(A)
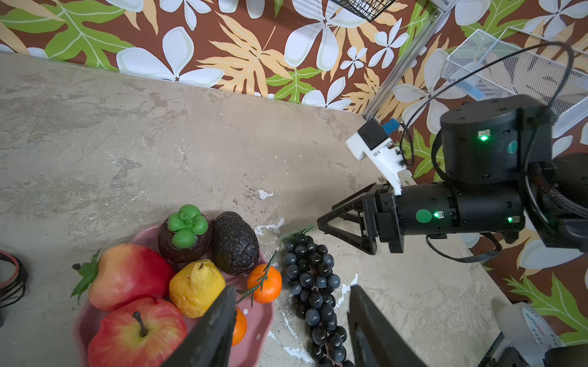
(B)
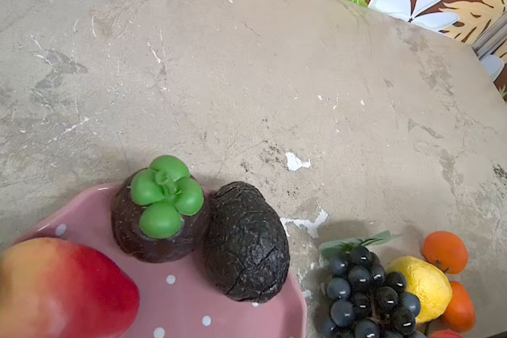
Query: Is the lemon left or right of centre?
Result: Right
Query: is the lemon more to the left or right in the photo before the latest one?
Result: Left
